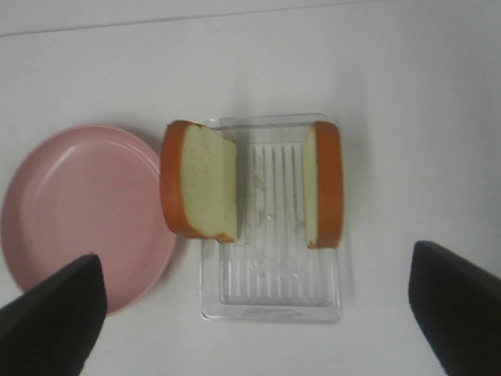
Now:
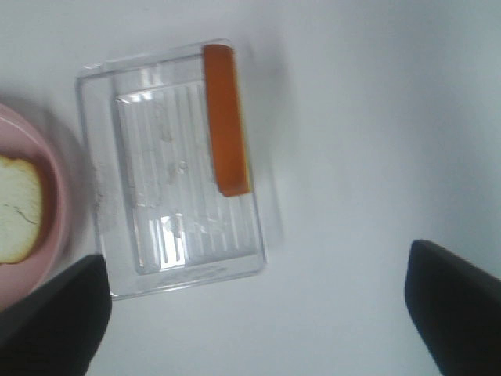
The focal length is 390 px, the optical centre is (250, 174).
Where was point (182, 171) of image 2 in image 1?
[269, 217]
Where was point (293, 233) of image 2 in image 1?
[364, 289]
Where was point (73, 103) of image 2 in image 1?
hidden
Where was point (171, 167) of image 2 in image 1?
[262, 213]
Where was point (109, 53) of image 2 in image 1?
[224, 113]
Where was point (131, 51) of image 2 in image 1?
[242, 113]
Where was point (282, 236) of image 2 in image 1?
[354, 290]
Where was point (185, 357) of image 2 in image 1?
out of view
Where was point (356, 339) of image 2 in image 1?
out of view
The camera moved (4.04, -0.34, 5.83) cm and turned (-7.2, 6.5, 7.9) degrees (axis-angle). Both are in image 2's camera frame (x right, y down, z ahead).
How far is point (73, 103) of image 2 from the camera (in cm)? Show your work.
Same point in image 1: hidden, so can't triangulate
Depth ≈ 37.8 cm
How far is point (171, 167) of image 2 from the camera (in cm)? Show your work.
Same point in image 1: (262, 213)
Lens distortion: small
Without the rotation = (262, 213) rotated by (7.2, -6.5, -7.9) degrees = (220, 165)
Shift in x = 220 - 171 = 49 px
Pixels from centre = 220 - 250 = -30 px
Depth = (focal length * move right - pixels from centre * move ahead) / shift = (390 * 4.04 - (-30) * 5.83) / 49 = (1575.6 - (-174.9)) / 49 = 1750.5 / 49 = 35.7 cm
